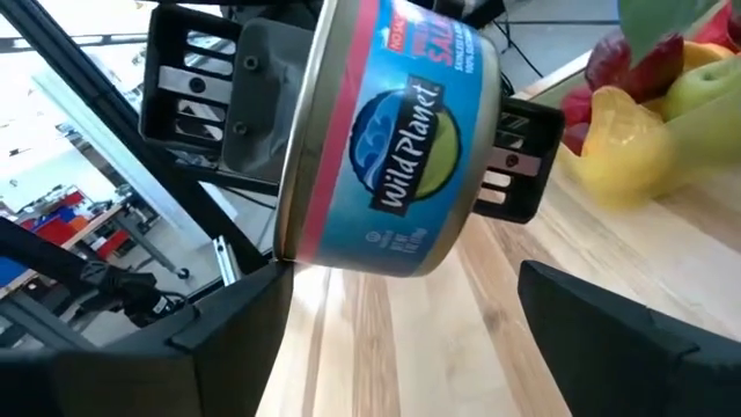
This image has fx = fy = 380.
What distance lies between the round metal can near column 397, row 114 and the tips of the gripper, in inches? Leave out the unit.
1.9
